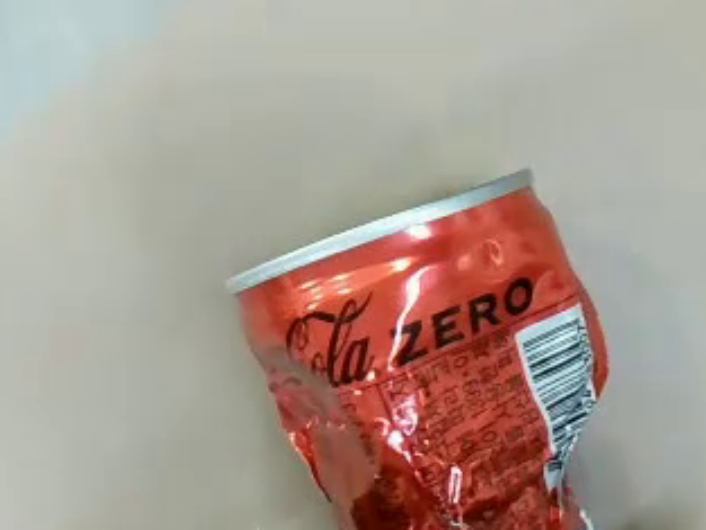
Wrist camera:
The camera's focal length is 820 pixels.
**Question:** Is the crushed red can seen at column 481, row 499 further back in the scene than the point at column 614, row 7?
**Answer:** no

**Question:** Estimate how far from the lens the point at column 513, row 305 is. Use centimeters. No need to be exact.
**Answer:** 11cm

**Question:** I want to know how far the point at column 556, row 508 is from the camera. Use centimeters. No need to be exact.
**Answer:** 12cm

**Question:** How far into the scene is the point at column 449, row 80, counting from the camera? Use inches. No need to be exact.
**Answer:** 6in

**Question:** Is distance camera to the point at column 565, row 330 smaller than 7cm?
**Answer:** no

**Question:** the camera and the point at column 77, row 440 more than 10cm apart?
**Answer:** yes

